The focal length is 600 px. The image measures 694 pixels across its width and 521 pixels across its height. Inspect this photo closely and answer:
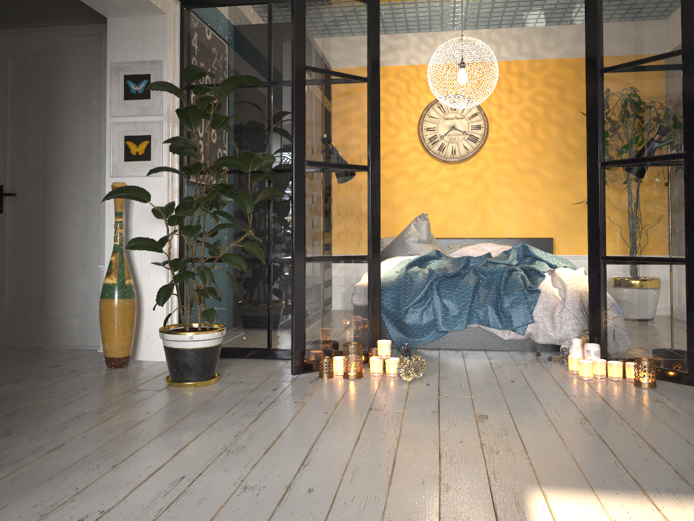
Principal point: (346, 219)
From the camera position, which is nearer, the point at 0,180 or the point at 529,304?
the point at 529,304

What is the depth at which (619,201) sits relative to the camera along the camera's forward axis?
345 cm

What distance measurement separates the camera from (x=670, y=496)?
182 cm

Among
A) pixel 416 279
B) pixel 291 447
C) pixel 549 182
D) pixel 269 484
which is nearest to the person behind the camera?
pixel 269 484

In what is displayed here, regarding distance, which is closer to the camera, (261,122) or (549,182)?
(261,122)

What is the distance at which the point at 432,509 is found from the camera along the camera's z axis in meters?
1.74

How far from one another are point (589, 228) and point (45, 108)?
12.6 ft

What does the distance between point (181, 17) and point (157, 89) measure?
1007 mm

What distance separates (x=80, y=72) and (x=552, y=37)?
456 cm

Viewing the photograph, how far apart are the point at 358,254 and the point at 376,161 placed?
59 cm

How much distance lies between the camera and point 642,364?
3.33 metres

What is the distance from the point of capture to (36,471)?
2029mm

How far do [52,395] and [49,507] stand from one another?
1.37m

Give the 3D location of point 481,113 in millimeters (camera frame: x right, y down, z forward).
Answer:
(1409, -1108, 6280)

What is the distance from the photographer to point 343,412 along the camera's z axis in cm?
269

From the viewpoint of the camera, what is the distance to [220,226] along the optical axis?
325 centimetres

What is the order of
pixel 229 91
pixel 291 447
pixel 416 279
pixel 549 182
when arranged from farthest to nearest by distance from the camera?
pixel 549 182
pixel 416 279
pixel 229 91
pixel 291 447

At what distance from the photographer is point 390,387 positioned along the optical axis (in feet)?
10.3

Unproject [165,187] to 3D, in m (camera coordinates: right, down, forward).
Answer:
(-1.17, -0.20, 3.84)

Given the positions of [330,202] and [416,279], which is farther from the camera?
[416,279]

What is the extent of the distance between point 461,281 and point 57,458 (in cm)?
280

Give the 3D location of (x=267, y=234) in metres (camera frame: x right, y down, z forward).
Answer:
(-0.52, 0.10, 3.89)

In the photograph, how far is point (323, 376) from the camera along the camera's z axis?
3.34 m
